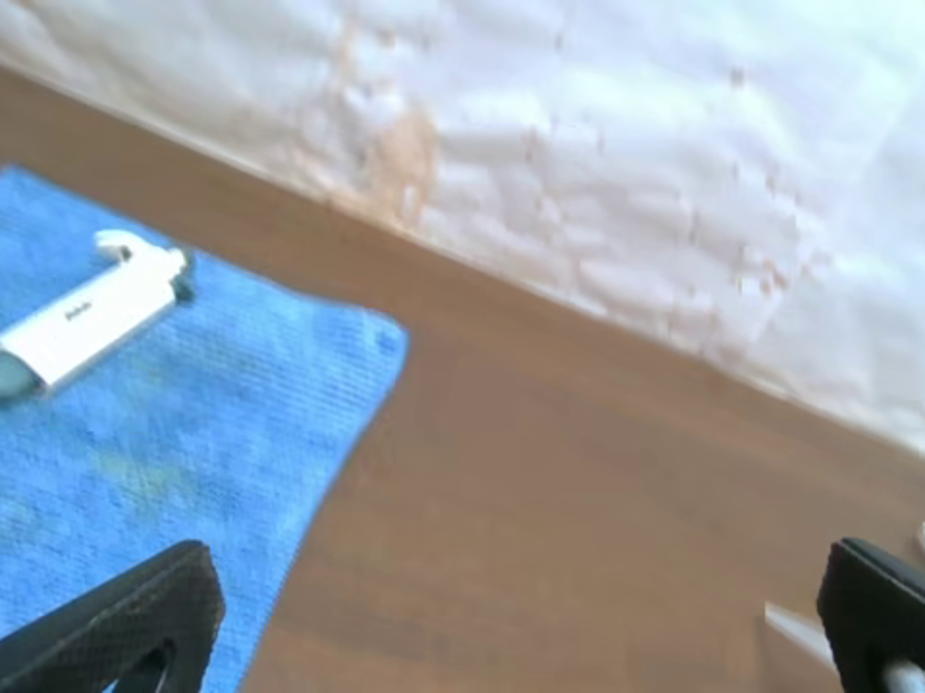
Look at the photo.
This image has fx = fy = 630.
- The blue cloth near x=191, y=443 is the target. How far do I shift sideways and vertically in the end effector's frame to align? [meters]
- It's 0.165 meters left and 0.103 meters down in the gripper's frame.
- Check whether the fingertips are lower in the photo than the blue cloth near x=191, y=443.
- Yes.
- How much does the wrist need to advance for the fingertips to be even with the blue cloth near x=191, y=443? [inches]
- Close to 6.7 inches.
